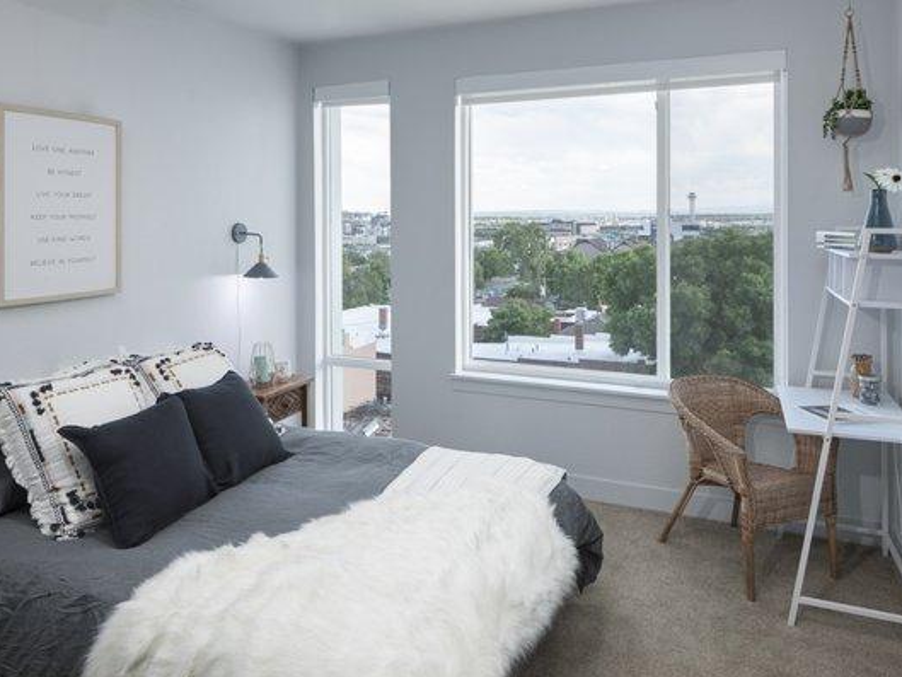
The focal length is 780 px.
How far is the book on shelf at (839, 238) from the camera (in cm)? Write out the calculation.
Edges: (815, 239), (859, 240)
Real size: about 18.6 cm
Size in the image = sqrt((859 - 815)^2 + (240 - 239)^2) = 44 px
Distance = focal length * real size / size in the image = 780 * 18.6 / 44 = 329.7 cm
